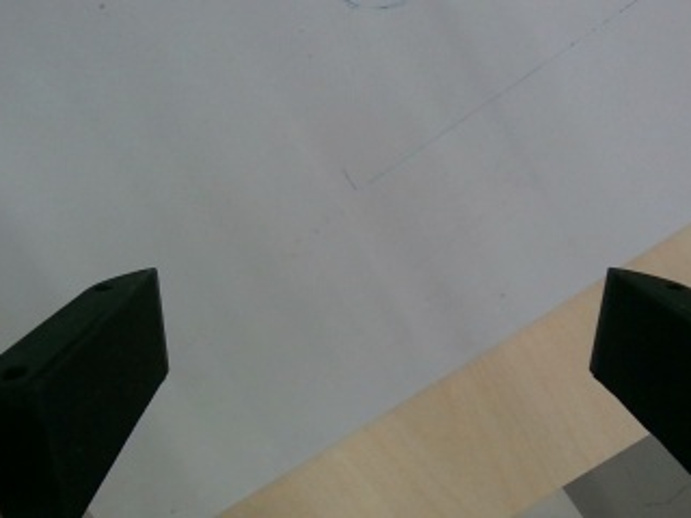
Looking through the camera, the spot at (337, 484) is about 30.2 cm away.
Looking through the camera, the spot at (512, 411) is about 30.2 cm away.
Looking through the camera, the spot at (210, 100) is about 28.1 cm away.
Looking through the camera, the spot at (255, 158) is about 28.4 cm away.
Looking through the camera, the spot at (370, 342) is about 29.5 cm away.
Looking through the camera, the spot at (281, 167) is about 28.5 cm away.
